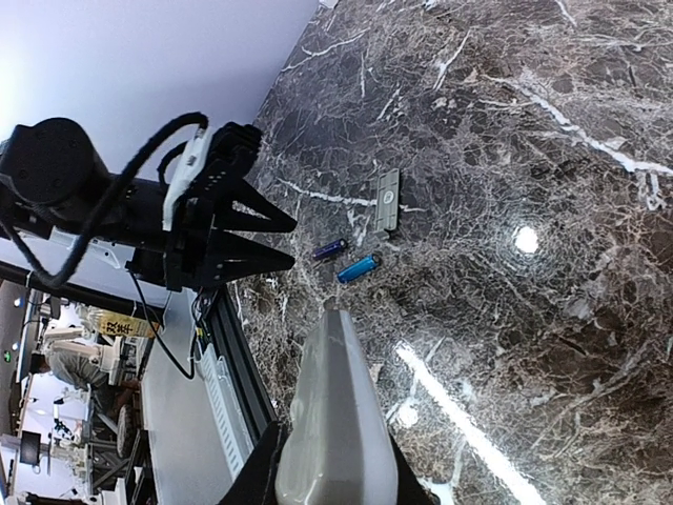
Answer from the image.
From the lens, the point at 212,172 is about 20.5 cm away.
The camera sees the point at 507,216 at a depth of 20.3 cm.
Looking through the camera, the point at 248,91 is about 68.2 cm away.
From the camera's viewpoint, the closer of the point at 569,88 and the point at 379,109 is the point at 569,88.
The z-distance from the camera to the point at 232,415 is 40.4 cm.
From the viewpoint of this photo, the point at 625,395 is 12.0 cm away.
